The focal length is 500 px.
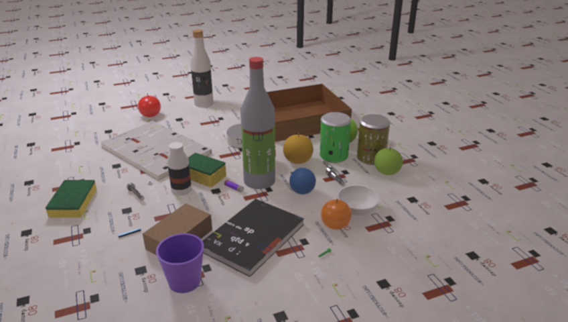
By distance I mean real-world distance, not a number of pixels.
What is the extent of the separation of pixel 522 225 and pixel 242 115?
0.637 meters

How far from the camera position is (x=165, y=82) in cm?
172.3

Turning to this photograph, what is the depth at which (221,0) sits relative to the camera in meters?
2.734

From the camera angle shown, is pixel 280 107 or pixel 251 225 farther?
pixel 280 107

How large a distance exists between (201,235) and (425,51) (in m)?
1.374

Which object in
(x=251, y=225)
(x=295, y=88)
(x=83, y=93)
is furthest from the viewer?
(x=83, y=93)

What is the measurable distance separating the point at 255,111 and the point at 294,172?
0.166 metres

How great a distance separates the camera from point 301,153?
122.2cm

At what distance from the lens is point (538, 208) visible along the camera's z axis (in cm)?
110.3

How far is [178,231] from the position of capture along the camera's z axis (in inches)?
38.20

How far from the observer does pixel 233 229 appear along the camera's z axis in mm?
1013

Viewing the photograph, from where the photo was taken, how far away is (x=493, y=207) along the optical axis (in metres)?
1.107

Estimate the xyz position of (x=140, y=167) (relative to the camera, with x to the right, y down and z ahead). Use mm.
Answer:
(-354, 16, 1237)

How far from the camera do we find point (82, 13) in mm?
2503

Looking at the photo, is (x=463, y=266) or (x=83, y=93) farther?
(x=83, y=93)

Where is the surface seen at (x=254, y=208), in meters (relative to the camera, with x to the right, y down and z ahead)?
(-0.064, 0.101, 1.076)

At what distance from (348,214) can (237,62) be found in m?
1.047
